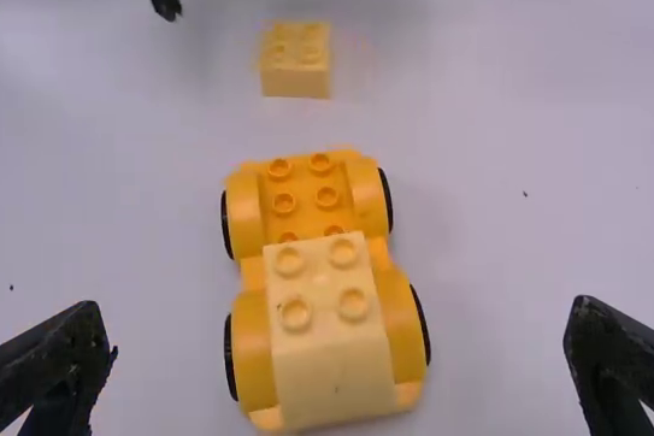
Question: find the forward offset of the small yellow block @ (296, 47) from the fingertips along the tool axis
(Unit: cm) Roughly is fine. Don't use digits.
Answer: sixteen centimetres

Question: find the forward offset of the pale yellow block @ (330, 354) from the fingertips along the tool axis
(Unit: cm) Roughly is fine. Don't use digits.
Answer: two centimetres

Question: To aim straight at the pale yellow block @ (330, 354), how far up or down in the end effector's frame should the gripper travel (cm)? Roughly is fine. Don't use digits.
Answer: three centimetres down

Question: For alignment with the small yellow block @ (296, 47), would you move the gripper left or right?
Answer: left

